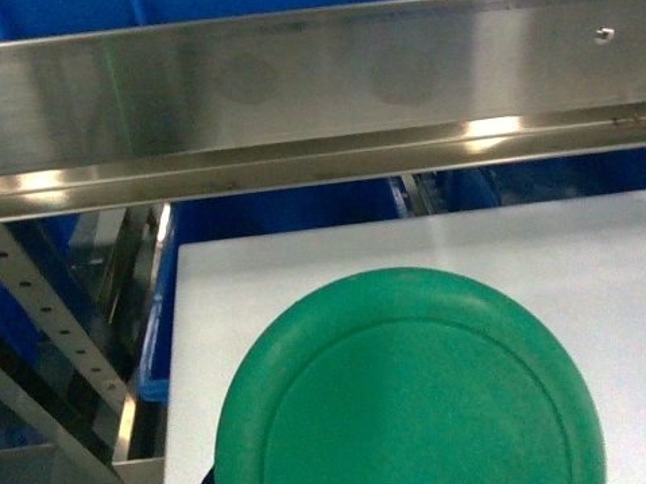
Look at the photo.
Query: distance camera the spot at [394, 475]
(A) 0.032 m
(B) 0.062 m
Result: (B) 0.062 m
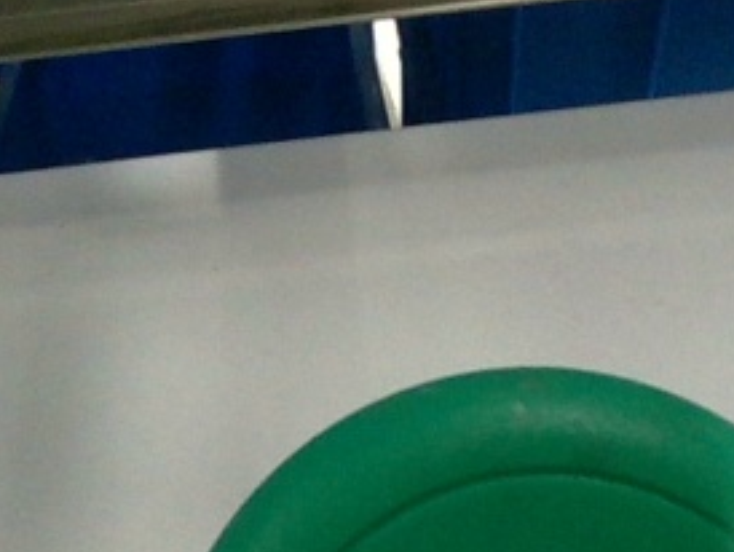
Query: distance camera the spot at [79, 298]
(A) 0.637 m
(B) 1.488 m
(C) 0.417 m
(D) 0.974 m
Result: (C) 0.417 m
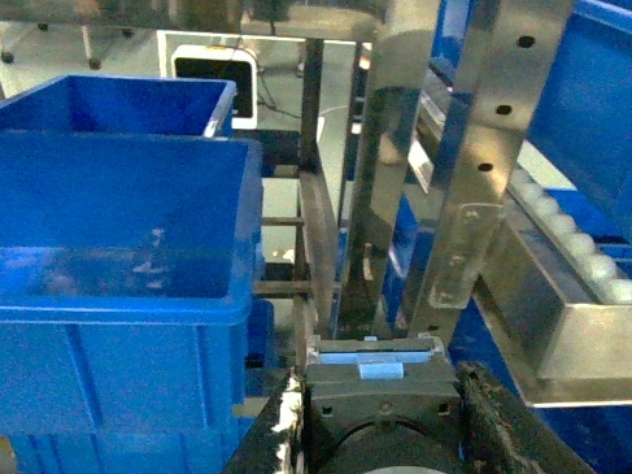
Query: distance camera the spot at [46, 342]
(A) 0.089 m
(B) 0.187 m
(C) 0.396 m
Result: (C) 0.396 m
